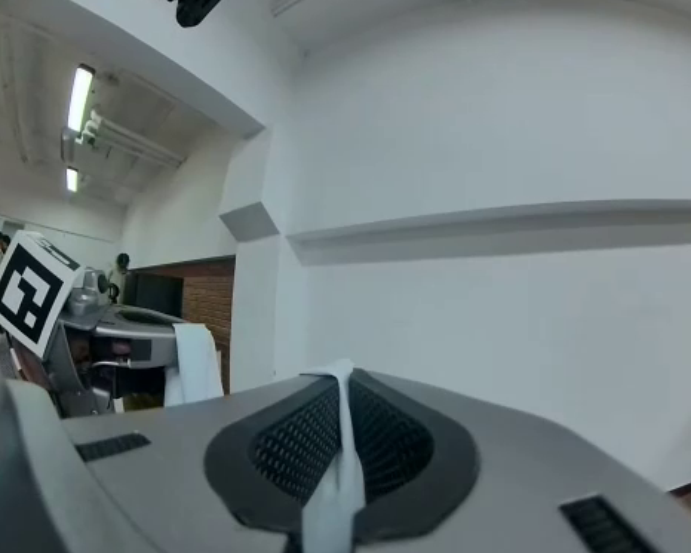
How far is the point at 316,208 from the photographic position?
1058mm

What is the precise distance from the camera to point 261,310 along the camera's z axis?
1.154m

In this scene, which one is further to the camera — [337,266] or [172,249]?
[172,249]

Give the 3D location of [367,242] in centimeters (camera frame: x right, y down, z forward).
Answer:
(9.6, -15.3, 99.1)

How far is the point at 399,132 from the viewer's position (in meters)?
0.881

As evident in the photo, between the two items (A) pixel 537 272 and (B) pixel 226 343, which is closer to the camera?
(A) pixel 537 272

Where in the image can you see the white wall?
(544, 85)

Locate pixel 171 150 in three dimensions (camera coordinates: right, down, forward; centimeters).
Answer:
(-258.6, -182.7, 255.3)

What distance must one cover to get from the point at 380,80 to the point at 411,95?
9.80 inches

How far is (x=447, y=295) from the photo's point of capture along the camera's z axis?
0.793 meters

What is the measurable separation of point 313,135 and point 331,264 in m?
0.744

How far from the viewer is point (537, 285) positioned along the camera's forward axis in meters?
0.640

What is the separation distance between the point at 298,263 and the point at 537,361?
1175 millimetres

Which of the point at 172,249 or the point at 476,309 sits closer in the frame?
the point at 476,309

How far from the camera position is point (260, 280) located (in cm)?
118.5

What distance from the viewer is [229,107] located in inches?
39.03

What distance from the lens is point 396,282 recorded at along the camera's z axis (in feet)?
2.945

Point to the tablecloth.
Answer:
(332,484)

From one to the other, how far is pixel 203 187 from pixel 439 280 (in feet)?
7.537
